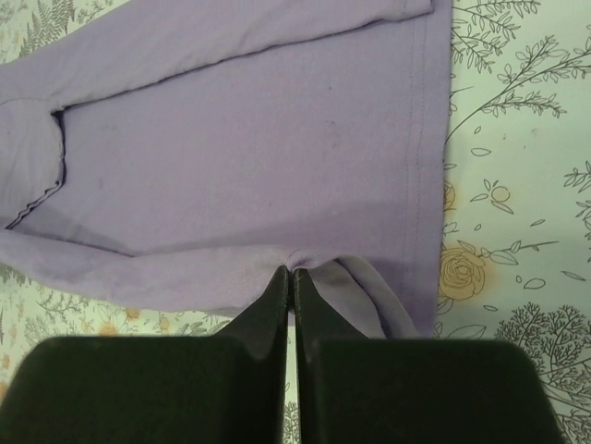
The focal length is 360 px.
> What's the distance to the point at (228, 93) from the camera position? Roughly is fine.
Somewhere near 27 cm.
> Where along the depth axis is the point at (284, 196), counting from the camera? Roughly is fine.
Its depth is about 24 cm.
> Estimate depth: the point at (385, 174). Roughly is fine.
The depth is 20 cm.
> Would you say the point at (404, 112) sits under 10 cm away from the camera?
no
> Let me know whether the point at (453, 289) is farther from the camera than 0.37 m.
no
